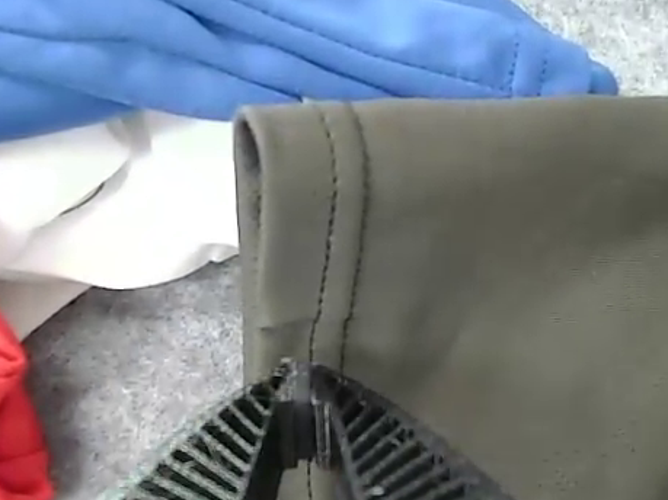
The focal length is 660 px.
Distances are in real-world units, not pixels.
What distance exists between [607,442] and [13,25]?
0.462ft

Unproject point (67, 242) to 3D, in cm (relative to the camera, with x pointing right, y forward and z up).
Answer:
(-6.0, 15.1, 0.2)

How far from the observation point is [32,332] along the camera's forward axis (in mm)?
160

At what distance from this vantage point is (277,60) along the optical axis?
0.134 metres

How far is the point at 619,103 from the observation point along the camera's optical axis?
0.129 meters

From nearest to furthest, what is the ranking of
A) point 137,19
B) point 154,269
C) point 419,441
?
point 419,441 < point 137,19 < point 154,269

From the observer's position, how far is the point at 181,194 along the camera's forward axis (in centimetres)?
15.4

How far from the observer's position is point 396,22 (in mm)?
141

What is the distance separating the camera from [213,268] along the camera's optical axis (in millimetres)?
163

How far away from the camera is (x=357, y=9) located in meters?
0.140

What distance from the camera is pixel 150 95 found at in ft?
0.423

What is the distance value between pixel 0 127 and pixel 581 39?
0.470ft

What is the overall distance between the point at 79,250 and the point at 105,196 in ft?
0.047

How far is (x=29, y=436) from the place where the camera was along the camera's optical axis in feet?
0.470

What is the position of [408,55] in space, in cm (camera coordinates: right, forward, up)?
(1.6, 14.0, 4.1)

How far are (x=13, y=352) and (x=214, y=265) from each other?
0.053 metres

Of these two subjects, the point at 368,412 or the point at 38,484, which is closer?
the point at 368,412

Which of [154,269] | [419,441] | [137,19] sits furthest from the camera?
[154,269]

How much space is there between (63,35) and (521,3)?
0.121 m

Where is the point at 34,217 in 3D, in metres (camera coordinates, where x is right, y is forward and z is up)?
(-0.065, 0.144, 0.007)

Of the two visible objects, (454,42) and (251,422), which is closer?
(251,422)

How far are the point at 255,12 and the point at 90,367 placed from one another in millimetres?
89
